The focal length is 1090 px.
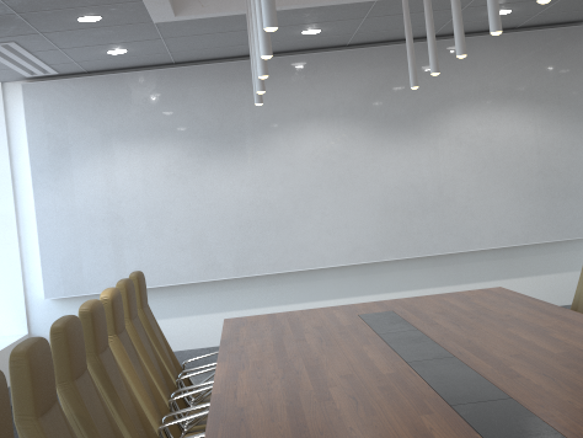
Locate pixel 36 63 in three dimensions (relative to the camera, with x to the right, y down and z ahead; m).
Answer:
(-2.64, -1.61, 11.28)

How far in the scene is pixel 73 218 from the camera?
1240 cm

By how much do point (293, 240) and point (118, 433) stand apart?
752 centimetres

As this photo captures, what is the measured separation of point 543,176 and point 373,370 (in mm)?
7570

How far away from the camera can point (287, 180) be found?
41.0 ft

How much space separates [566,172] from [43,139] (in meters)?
6.02

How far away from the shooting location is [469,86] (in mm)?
12577

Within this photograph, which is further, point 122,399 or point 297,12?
point 297,12

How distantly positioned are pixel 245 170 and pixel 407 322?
5423 mm

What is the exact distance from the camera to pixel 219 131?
12455 millimetres

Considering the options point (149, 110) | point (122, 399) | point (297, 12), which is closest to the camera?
point (122, 399)

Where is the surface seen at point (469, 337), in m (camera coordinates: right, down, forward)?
(1.04, 0.69, 6.38)

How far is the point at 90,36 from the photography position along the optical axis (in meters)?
10.0

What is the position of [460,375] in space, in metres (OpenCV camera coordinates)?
(0.80, 0.74, 5.18)

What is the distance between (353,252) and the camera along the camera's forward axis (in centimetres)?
1254

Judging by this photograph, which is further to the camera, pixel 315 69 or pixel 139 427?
pixel 315 69

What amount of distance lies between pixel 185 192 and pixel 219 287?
46.5 inches

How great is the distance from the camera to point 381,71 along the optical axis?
12531 millimetres

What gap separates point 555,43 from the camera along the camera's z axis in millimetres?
12613

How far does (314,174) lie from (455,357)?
6.92 meters

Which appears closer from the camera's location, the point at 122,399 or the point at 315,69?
the point at 122,399

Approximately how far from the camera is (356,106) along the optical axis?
493 inches

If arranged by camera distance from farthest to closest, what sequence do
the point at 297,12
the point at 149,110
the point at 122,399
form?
the point at 149,110, the point at 297,12, the point at 122,399
